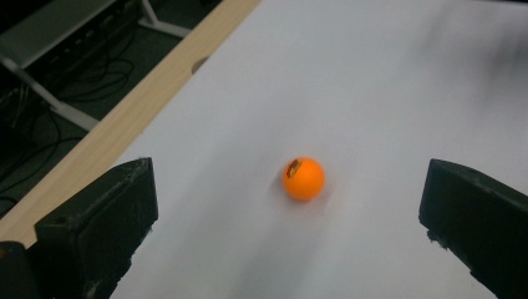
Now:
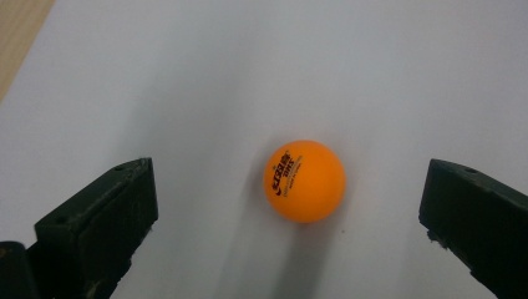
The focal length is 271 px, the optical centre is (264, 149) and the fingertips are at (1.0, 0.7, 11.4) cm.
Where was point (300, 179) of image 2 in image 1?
[300, 171]
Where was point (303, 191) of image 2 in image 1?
[301, 176]
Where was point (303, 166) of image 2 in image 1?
[302, 165]
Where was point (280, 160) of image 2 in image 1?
[292, 162]
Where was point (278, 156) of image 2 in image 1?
[291, 161]
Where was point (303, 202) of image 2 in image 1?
[299, 182]
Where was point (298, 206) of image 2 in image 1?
[297, 184]
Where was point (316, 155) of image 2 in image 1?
[310, 162]
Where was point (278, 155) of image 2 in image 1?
[291, 160]
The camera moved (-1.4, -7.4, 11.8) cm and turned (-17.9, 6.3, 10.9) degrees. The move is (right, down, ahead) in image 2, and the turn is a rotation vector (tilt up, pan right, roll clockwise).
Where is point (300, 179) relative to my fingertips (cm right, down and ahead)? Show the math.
In image 1: (300, 171)
Lens distortion: small
Corrected for the turn = (300, 171) rotated by (17.9, -6.3, -10.9) degrees = (266, 81)
Disparity in y = 81 - 179 = -98 px
Pixels from centre = 81 - 149 = -68 px
Depth = (focal length · move down - pixels from centre · move ahead) / disparity = (271 · (-7.4) - (-68) · 11.8) / (-98) = (-2005.4 - (-802.4)) / (-98) = -1203 / (-98) = 12.3 cm
Right of the camera = (x - centre x) · depth / focal length = (300 - 264) · 12.3 / 271 = 1.6 cm
Down from the camera = (y - centre y) · depth / focal length = (179 - 149) · 12.3 / 271 = 1.4 cm
From the fingertips = (right, down, depth) - fingertips = (1.6, 1.4, 12.3) - (1.0, 0.7, 11.4) = (0.6, 0.7, 0.9) cm
Between the fingers? maybe
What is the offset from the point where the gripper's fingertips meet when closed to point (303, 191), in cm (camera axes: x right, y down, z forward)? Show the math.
In image 1: (301, 176)
Lens distortion: small
Corrected for the turn = (301, 176) rotated by (17.9, -6.3, -10.9) degrees = (268, 86)
Disparity in y = 86 - 191 = -105 px
Pixels from centre = 86 - 149 = -63 px
Depth = (focal length · move down - pixels from centre · move ahead) / disparity = (271 · (-7.4) - (-63) · 11.8) / (-105) = (-2005.4 - (-743.4)) / (-105) = -1262 / (-105) = 12.0 cm
Right of the camera = (x - centre x) · depth / focal length = (303 - 264) · 12.0 / 271 = 1.7 cm
Down from the camera = (y - centre y) · depth / focal length = (191 - 149) · 12.0 / 271 = 1.9 cm
From the fingertips = (right, down, depth) - fingertips = (1.7, 1.9, 12.0) - (1.0, 0.7, 11.4) = (0.7, 1.2, 0.6) cm
Between the fingers? maybe
